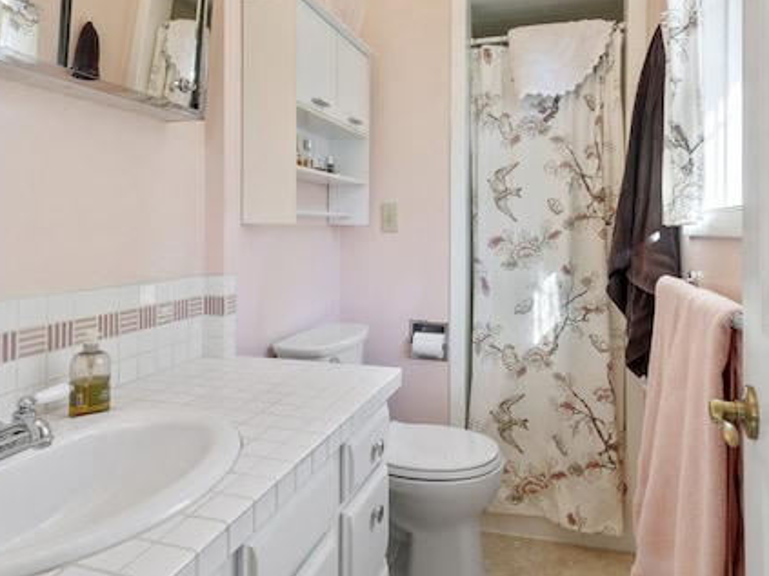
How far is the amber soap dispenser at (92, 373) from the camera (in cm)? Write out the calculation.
Opposite edges: (90, 330), (90, 414)
True span ~ 16.5 cm
Span in pixels = 414 - 330 = 84 px
Focal length ~ 490 px
Depth = focal length * true span / span in pixels = 490 * 16.5 / 84 = 96.2 cm
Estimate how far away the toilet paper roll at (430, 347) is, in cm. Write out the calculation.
Opposite edges: (409, 345), (445, 345)
True span ~ 14.8 cm
Span in pixels = 445 - 409 = 36 px
Depth = focal length * true span / span in pixels = 490 * 14.8 / 36 = 201.4 cm
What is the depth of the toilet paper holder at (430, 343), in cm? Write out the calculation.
Opposite edges: (428, 320), (428, 360)
True span ~ 16.7 cm
Span in pixels = 360 - 320 = 40 px
Depth = focal length * true span / span in pixels = 490 * 16.7 / 40 = 204.6 cm
